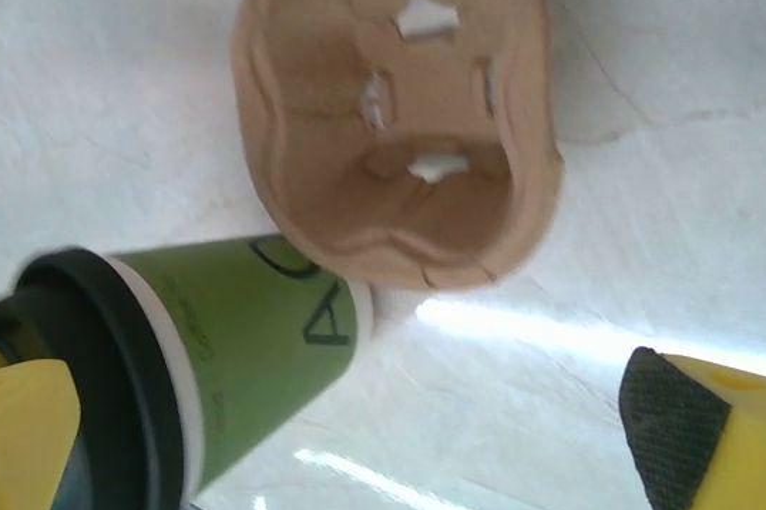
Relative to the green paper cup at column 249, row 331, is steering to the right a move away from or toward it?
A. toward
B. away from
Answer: B
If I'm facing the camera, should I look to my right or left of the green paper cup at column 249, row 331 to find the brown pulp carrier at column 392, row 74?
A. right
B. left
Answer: B
